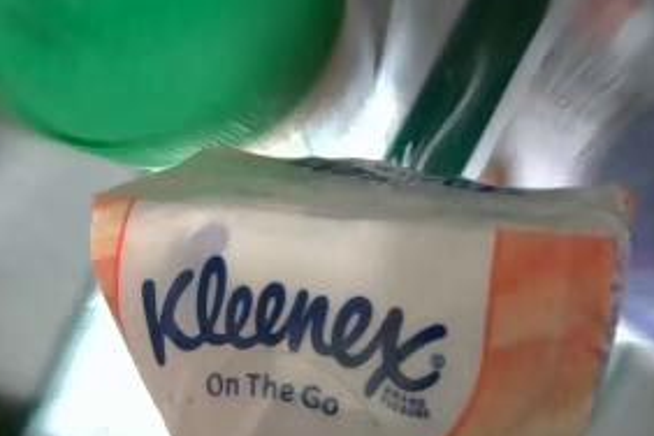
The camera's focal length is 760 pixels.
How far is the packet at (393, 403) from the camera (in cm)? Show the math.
True size ≈ 4.0 cm
Edges: (144, 383), (587, 420)
Apparent size = √((587 − 144)² + (420 − 383)²) = 445 px
Distance = focal length × true size ÷ apparent size = 760 × 4.0 ÷ 445 = 6.8 cm
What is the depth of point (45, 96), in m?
0.124
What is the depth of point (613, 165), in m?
0.196
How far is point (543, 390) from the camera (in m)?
0.066
